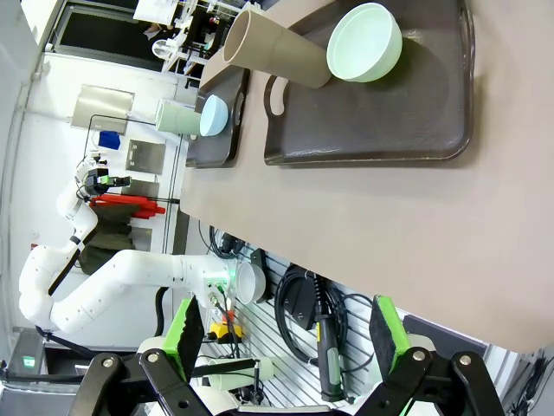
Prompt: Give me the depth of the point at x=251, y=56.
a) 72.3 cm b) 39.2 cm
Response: b

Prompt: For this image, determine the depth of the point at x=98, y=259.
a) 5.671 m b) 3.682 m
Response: b

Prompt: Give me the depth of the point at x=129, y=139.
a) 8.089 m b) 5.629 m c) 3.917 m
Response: c

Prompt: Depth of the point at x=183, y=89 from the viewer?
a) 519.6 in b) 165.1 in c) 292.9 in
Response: b

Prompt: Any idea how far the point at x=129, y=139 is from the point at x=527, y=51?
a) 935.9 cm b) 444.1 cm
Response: b

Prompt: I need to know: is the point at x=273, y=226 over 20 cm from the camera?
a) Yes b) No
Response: a

